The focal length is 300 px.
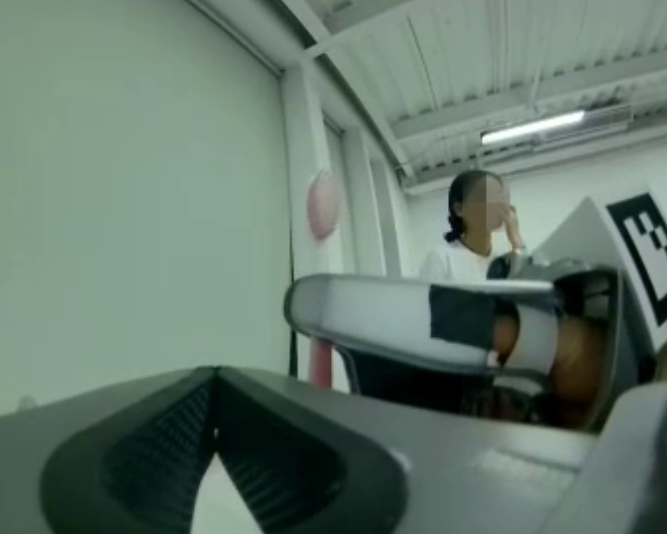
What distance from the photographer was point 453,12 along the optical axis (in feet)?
5.82

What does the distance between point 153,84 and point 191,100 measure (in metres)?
0.19

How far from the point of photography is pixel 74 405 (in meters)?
0.06

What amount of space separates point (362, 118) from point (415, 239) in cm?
193.5

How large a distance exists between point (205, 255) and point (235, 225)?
22.5 cm

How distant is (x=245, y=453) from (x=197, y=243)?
3.146 ft

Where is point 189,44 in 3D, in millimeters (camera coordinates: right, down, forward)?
(-534, -941, 942)

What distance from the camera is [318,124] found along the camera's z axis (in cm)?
170.5

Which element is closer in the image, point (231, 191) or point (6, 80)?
point (6, 80)

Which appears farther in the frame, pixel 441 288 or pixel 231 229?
pixel 231 229

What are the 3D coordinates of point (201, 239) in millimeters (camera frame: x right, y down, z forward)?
(-447, -91, 957)

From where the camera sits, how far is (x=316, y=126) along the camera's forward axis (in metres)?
1.67

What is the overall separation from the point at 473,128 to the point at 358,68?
186.1 centimetres

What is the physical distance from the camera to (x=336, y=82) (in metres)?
2.15

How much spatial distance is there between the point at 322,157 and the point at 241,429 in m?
1.71

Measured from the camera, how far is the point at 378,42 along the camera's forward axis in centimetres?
196.2

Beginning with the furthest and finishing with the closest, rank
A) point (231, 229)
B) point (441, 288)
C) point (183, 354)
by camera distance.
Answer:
point (231, 229) → point (183, 354) → point (441, 288)

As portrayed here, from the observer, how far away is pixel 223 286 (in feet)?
3.47

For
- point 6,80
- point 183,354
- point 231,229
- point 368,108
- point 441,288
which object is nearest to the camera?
point 441,288

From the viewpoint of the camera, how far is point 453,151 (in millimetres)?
4073

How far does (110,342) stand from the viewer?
0.61 meters

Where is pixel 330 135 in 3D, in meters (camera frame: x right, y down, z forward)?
(0.020, -1.073, 2.396)
